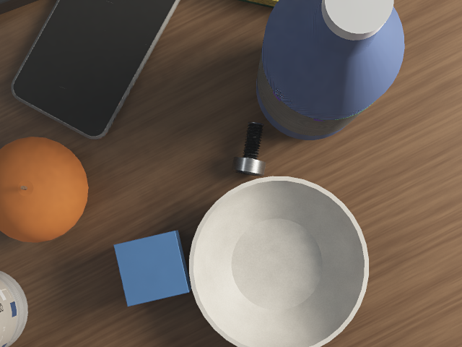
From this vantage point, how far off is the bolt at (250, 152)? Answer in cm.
approximately 75.0 cm

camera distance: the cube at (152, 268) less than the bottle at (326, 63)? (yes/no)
no

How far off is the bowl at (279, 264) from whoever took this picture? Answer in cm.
approximately 75.8 cm

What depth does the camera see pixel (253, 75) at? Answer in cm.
approximately 76.8 cm

